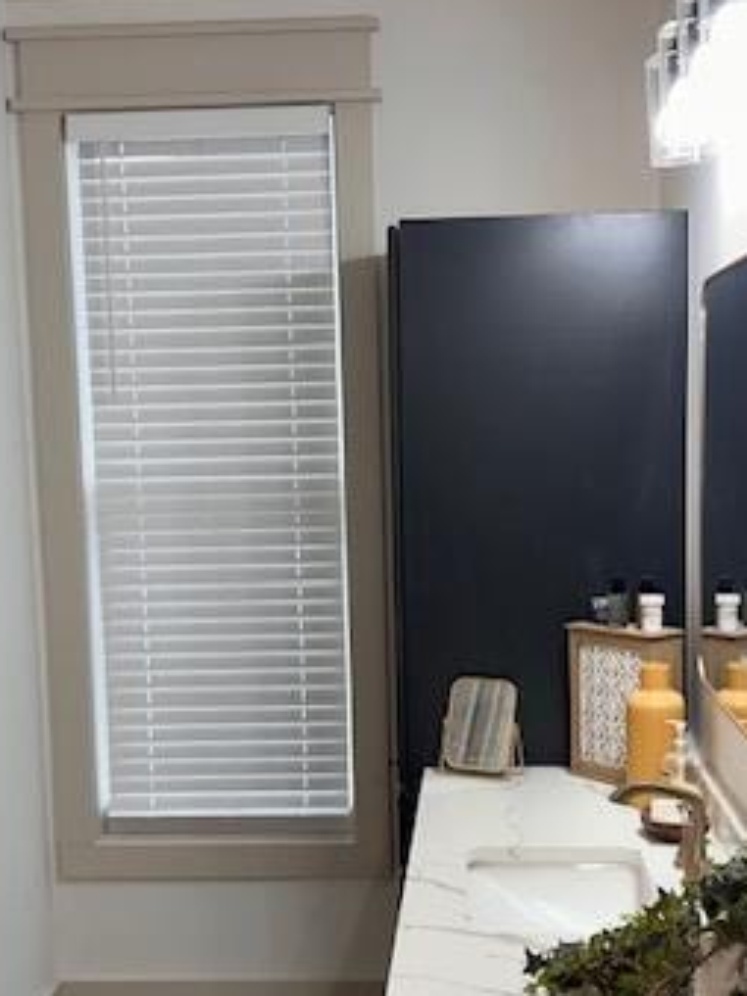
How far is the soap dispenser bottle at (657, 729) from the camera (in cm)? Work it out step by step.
Endpoints: (655, 659), (653, 782)
Physical size ≈ 23.7 cm
Apparent size = sqrt((655 - 653)^2 + (782 - 659)^2) = 123 px
Focal length ≈ 1280 px
Depth = focal length * physical size / apparent size = 1280 * 23.7 / 123 = 246.6 cm
